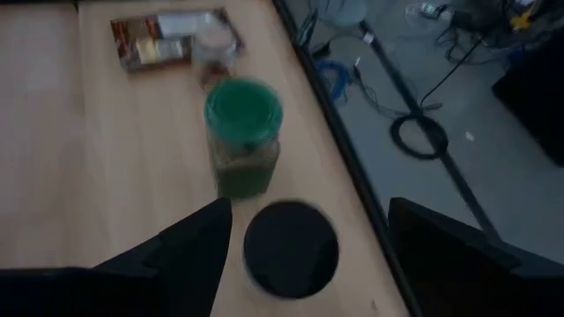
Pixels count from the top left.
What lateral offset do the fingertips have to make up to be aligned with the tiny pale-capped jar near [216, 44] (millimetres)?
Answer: 71mm to the left
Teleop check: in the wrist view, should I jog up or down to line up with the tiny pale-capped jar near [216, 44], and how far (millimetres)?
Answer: 63mm up
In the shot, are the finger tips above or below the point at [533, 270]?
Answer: above
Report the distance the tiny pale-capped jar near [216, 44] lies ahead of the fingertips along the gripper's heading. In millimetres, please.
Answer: 176mm
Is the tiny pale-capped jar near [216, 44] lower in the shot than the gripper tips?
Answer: no
